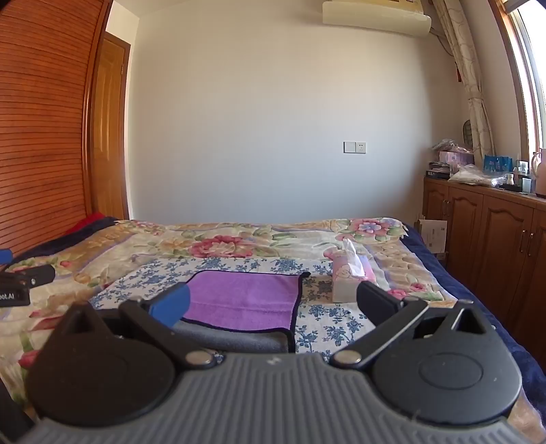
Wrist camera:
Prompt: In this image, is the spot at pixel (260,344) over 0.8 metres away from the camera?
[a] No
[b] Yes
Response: [a]

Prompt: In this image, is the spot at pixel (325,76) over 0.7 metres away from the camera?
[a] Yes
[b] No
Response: [a]

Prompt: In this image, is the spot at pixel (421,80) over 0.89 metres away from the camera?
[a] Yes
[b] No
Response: [a]

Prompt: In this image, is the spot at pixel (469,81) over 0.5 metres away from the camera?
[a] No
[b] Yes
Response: [b]

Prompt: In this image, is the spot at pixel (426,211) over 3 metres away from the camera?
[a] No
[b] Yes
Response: [a]

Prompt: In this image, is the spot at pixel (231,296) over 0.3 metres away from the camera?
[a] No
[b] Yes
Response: [b]

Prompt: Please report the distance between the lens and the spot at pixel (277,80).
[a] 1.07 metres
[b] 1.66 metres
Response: [b]

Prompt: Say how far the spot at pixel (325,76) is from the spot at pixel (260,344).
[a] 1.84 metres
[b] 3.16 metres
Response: [a]

